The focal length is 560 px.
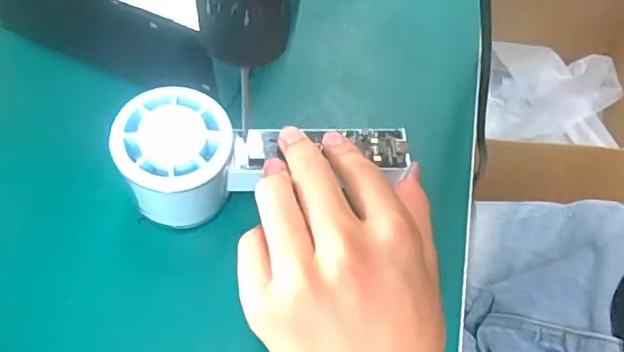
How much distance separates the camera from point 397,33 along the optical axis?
0.367m

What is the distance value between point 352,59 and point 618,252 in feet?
0.888

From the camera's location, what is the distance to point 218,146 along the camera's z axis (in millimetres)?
272

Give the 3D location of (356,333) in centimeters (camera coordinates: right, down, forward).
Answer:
(1.8, 6.2, 22.0)

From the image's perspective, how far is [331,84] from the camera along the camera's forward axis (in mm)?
359

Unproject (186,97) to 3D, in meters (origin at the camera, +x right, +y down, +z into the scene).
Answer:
(-0.063, -0.040, 0.281)

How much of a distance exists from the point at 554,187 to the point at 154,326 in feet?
2.211

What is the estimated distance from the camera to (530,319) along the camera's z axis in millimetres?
452

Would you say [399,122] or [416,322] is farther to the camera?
[399,122]

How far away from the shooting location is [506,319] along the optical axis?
18.50 inches

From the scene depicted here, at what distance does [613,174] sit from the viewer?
31.00 inches

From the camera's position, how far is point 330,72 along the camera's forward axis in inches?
14.25

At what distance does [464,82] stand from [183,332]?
226 millimetres

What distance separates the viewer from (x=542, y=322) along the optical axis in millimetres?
444

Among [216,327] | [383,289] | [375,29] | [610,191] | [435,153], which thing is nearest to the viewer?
[383,289]

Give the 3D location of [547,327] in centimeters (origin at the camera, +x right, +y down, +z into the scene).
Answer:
(18.6, 12.0, 43.9)

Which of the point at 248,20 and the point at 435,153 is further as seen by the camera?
the point at 435,153

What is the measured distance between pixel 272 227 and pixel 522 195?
0.662 meters

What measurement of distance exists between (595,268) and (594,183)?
39.5 cm

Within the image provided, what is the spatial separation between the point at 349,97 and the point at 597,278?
10.03 inches

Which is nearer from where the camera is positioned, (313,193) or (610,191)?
(313,193)

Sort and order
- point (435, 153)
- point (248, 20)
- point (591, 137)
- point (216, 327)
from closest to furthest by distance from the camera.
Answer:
point (248, 20) < point (216, 327) < point (435, 153) < point (591, 137)

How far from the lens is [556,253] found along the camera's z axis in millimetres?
482
